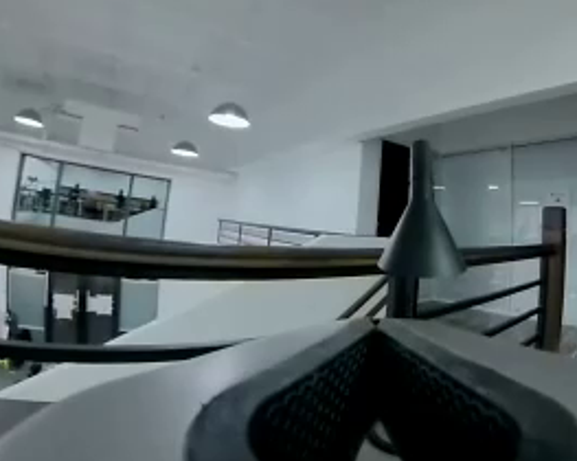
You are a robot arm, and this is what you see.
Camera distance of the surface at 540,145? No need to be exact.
347 cm

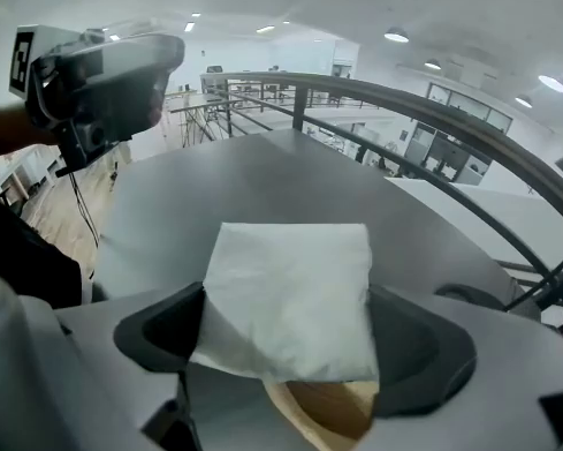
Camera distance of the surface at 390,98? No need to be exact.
47 cm

